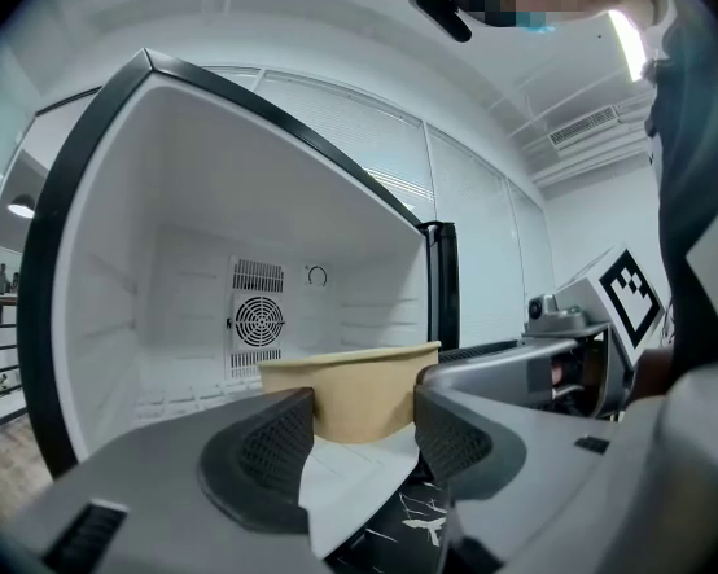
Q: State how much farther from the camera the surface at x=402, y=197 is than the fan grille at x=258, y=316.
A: 67.7 cm
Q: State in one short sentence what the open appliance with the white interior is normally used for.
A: It is normally used for keeping food and drinks cold.
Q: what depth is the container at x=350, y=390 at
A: 8.6 cm
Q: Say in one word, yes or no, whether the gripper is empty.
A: No
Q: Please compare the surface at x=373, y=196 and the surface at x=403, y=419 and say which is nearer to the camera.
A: the surface at x=403, y=419
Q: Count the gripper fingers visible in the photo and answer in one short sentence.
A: There are two gripper fingers visible.
